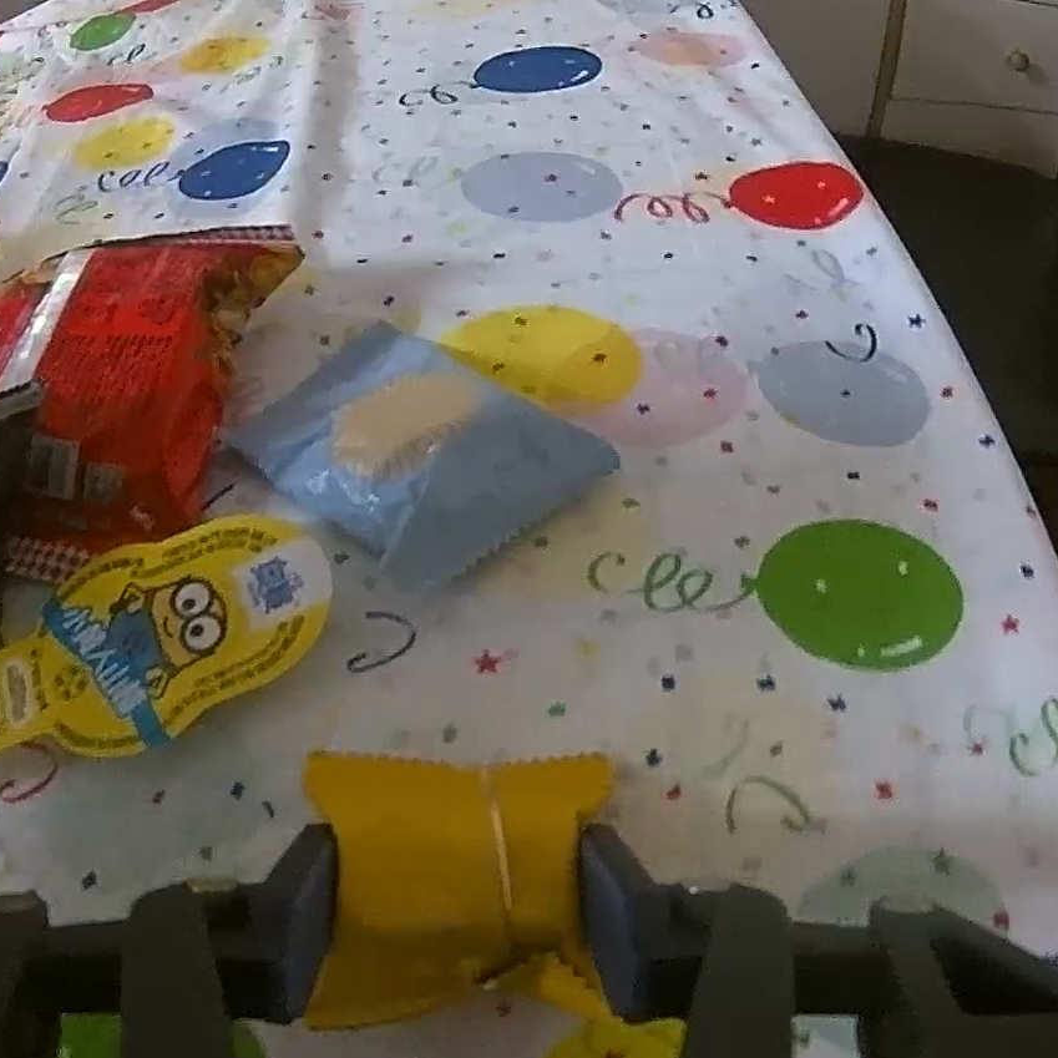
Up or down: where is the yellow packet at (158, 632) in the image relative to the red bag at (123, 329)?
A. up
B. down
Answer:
B
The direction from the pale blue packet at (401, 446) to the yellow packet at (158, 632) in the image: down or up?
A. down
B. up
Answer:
A
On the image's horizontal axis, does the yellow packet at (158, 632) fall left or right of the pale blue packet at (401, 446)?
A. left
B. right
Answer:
A
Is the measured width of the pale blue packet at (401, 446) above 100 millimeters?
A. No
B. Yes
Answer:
A
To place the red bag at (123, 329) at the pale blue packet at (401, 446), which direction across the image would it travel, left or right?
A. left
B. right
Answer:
B
